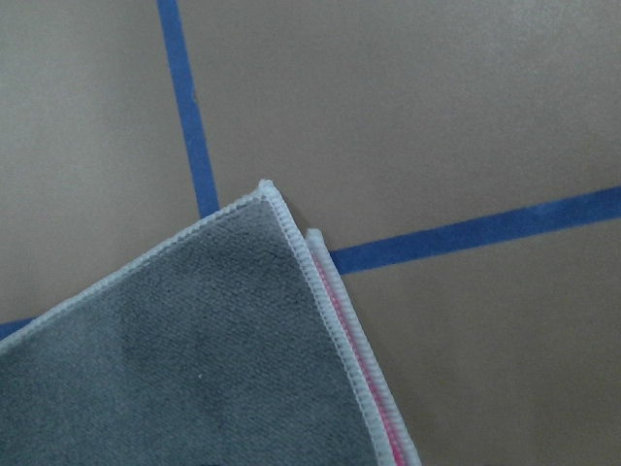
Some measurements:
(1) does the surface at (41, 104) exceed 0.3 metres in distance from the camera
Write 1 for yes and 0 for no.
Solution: 0
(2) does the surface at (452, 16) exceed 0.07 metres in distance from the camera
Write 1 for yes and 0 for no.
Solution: 1
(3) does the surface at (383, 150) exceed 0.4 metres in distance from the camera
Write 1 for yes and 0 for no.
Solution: 0
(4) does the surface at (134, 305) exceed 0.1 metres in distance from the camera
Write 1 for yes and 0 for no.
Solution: 1
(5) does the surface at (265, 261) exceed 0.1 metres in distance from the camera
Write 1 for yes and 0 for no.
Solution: 1
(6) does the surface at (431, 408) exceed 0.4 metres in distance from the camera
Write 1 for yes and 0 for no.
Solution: 0
